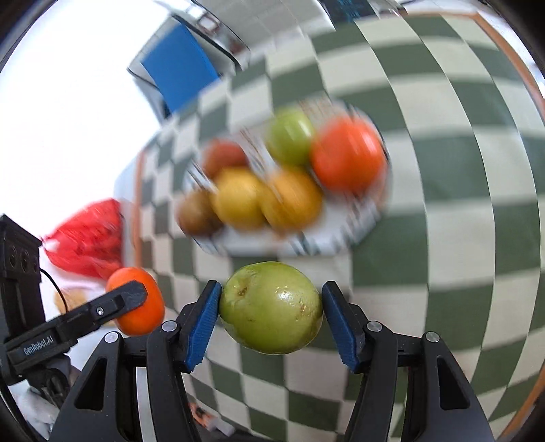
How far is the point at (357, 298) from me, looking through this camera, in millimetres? 187
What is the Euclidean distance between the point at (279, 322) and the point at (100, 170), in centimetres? 90.6
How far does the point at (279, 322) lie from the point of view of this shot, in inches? 3.7
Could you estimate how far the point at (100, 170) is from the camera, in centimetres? 61.3
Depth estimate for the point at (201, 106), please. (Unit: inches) 13.2
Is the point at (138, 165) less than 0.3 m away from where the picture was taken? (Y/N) N
